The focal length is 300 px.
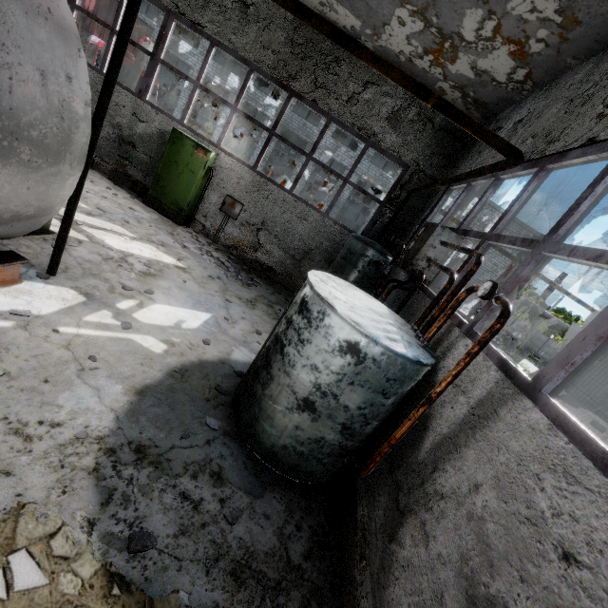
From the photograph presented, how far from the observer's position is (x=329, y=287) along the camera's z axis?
3936mm

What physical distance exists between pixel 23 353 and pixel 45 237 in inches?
118

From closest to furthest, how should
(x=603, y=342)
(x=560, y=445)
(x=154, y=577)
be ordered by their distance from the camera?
(x=560, y=445) → (x=603, y=342) → (x=154, y=577)

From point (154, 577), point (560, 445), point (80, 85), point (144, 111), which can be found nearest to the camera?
point (560, 445)

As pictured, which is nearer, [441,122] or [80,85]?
[80,85]

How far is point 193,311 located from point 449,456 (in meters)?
4.85

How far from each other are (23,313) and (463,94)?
9.92 meters

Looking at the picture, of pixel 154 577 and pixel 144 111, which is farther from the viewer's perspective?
pixel 144 111

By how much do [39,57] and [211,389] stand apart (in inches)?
157

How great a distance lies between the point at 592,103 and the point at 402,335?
385 centimetres

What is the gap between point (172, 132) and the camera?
8938 mm

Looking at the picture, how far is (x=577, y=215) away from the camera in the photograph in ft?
10.2

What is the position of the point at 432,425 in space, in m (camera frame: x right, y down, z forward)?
(1.36, 1.28, 3.21)

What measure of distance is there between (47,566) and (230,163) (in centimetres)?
960

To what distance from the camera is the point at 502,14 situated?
4.92 m

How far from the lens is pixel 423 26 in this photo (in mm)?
6207

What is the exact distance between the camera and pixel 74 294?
4520 mm

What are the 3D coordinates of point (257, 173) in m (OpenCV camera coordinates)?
(-1.43, -4.07, 9.46)

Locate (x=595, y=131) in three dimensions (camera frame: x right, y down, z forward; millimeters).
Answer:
(3354, -1986, 3502)

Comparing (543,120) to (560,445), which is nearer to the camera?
(560,445)

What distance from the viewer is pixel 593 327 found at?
7.39 ft

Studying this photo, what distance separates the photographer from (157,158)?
9.66m

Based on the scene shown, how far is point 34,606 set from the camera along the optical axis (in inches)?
76.1
